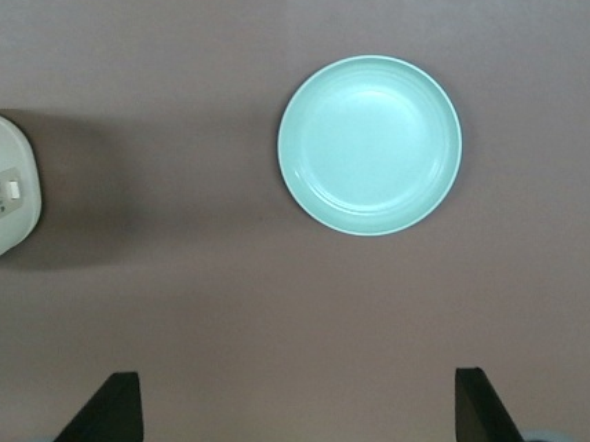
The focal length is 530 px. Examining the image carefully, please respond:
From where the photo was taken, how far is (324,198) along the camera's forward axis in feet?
1.977

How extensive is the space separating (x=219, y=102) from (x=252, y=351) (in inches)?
12.21

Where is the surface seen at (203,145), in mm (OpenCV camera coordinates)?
(-103, -86, 606)

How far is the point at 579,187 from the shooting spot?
58.8 cm

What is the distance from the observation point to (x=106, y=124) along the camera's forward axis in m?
0.607

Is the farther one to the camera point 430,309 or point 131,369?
point 131,369

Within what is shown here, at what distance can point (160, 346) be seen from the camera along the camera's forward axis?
68.9cm

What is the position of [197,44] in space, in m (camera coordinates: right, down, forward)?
(-0.105, -0.192, 0.572)

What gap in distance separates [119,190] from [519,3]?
19.36 inches

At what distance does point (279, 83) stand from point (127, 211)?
23.3 cm

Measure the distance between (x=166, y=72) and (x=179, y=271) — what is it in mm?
235

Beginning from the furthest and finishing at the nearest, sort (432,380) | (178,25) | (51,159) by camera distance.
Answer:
(432,380)
(51,159)
(178,25)

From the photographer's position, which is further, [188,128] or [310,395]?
[310,395]

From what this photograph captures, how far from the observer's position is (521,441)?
0.338ft

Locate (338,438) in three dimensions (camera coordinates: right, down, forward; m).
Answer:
(0.058, 0.284, 0.712)

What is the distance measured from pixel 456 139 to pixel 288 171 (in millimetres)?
187

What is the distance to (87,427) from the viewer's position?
0.383ft

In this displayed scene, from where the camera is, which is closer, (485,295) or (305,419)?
(485,295)

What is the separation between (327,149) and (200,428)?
0.407 metres

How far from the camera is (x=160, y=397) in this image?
712 mm

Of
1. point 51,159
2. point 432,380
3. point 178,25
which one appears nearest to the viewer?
point 178,25

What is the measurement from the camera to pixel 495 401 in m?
0.117

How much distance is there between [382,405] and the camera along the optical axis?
0.693 metres
